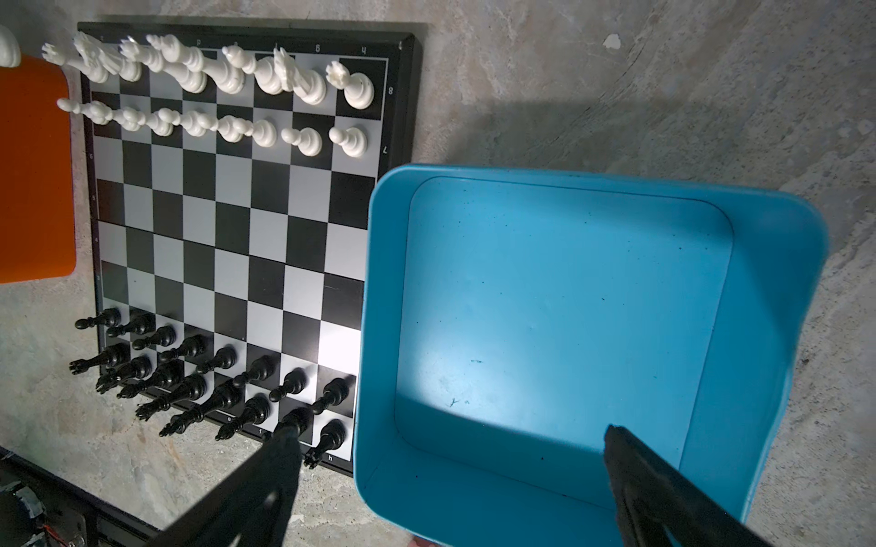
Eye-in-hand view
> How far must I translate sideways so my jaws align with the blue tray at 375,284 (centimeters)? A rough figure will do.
Maybe 4 cm left.
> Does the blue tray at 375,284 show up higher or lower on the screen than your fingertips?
The blue tray at 375,284 is higher in the camera image.
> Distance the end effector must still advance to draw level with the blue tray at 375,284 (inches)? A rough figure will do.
Roughly 3 in.
